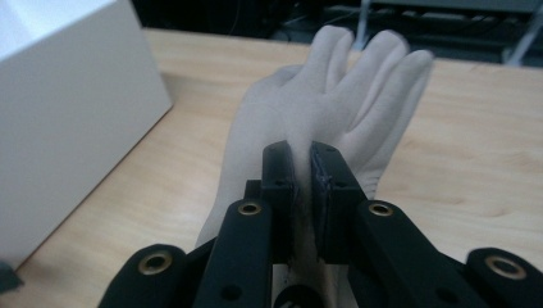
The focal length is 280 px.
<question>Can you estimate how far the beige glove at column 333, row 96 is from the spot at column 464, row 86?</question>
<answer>about 13.4 inches</answer>
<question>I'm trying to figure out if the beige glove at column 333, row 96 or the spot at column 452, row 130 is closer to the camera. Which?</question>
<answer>the beige glove at column 333, row 96</answer>
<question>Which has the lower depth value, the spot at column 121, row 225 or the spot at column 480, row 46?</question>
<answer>the spot at column 121, row 225</answer>
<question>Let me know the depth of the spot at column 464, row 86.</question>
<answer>about 14.3 inches</answer>
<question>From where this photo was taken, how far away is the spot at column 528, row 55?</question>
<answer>about 55.5 inches</answer>
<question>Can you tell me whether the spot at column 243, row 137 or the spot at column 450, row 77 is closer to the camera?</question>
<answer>the spot at column 243, row 137</answer>
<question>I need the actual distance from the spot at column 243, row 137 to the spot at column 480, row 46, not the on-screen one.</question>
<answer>about 76.3 inches</answer>
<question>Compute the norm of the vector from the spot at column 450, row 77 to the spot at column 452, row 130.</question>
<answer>about 4.3 inches</answer>
